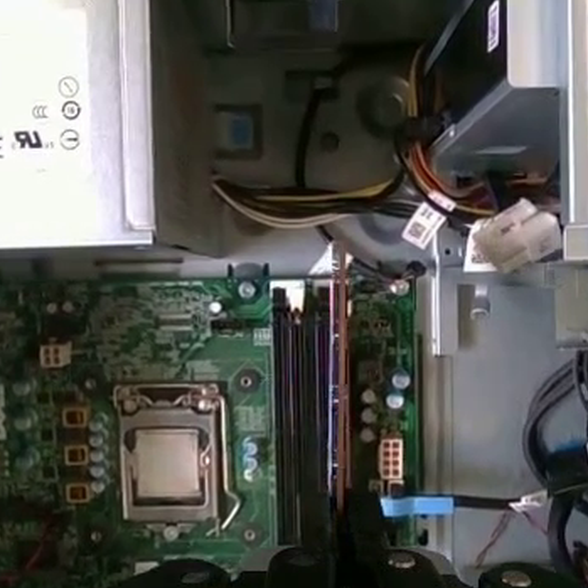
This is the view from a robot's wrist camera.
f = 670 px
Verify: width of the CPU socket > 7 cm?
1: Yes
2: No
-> 2
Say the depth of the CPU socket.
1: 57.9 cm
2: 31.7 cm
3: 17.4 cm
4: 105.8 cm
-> 2
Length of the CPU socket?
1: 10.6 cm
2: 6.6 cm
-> 2
